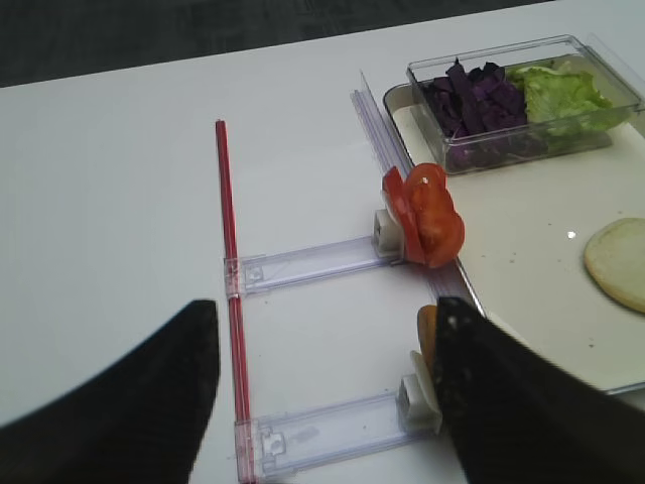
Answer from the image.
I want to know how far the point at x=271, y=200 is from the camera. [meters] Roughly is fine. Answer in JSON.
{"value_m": 0.48}
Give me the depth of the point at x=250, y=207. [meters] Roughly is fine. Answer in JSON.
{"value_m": 0.48}
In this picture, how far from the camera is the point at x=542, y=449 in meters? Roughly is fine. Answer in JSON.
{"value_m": 0.07}
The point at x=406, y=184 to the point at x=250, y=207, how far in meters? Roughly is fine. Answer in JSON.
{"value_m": 0.15}
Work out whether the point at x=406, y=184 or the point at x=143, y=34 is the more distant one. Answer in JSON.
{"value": "point at x=143, y=34"}
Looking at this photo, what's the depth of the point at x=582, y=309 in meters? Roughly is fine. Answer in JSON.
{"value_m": 0.39}
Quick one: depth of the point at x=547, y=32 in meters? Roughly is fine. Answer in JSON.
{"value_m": 0.64}
